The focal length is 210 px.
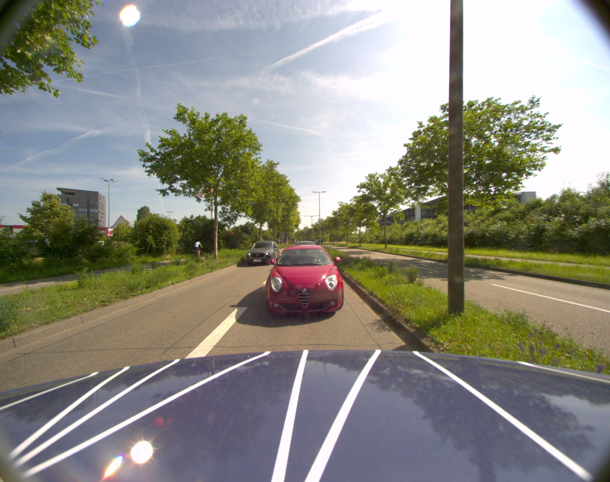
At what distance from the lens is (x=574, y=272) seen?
9971 millimetres

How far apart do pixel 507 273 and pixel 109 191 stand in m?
50.9

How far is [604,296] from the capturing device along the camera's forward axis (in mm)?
6419

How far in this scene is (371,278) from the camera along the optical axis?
7488 millimetres

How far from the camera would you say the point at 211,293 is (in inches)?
284

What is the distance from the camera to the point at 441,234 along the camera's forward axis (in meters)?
36.1

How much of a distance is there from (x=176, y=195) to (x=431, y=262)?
19121 mm

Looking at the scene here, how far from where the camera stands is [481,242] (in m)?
27.5

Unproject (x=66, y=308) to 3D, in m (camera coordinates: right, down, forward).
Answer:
(-5.65, 1.53, 5.05)

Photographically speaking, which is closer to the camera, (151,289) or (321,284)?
(321,284)

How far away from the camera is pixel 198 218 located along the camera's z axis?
2859cm

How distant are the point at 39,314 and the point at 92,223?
12.8m

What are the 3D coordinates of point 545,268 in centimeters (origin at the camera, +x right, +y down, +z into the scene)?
(1216, 127, 1090)

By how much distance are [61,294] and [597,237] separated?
3065 cm

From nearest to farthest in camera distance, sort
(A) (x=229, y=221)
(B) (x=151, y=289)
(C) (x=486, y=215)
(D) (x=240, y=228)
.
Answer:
(B) (x=151, y=289) < (A) (x=229, y=221) < (C) (x=486, y=215) < (D) (x=240, y=228)

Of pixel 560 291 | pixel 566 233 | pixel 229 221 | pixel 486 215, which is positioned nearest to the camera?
pixel 560 291

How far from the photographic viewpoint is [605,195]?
58.9 ft

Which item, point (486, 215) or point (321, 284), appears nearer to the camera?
point (321, 284)

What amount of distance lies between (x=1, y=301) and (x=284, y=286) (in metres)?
8.06

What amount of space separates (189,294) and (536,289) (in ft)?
39.0

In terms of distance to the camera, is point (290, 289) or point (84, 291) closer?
point (290, 289)

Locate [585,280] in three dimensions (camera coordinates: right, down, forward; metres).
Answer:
(10.17, 1.35, 7.80)

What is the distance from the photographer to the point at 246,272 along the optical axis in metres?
12.0
